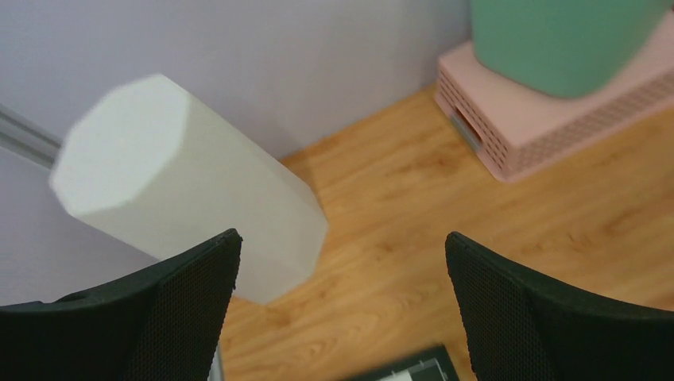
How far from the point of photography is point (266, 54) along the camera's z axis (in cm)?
45.7

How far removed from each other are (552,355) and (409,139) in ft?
1.691

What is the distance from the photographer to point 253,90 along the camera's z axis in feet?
1.629

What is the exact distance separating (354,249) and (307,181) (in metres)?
0.153

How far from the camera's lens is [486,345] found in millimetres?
107

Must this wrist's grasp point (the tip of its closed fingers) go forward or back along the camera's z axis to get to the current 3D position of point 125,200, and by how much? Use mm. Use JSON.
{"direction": "forward", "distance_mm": 138}

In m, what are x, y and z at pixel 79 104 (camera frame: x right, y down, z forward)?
(-0.332, -0.113, 0.426)

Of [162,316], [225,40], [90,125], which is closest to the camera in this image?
[162,316]

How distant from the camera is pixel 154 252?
354mm

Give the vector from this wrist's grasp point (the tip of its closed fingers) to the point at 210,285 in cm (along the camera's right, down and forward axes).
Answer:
(-4.5, 1.3, -3.2)

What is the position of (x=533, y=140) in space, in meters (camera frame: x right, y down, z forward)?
(0.237, -0.066, 0.425)

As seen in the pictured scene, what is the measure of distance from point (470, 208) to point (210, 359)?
1.430 ft

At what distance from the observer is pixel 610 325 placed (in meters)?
0.057

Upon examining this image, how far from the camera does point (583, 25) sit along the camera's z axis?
333mm

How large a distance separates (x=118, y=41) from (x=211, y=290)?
0.396 m

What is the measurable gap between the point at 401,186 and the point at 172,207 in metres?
0.334

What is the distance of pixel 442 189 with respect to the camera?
0.513 meters

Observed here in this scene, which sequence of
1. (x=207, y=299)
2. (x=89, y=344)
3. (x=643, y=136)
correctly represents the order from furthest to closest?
(x=643, y=136)
(x=207, y=299)
(x=89, y=344)

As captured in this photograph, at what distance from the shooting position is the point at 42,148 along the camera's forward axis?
17.15 inches

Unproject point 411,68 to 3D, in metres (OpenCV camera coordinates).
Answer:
(0.112, -0.207, 0.564)

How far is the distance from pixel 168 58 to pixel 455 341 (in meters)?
0.497

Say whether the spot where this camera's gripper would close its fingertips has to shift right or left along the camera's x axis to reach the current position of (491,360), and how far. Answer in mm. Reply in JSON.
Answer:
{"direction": "right", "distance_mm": 46}

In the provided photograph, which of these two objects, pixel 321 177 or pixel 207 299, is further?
pixel 321 177

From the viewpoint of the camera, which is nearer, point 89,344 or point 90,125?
point 89,344

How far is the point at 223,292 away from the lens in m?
0.130

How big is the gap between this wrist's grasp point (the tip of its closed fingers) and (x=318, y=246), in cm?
38.2

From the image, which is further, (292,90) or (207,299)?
(292,90)
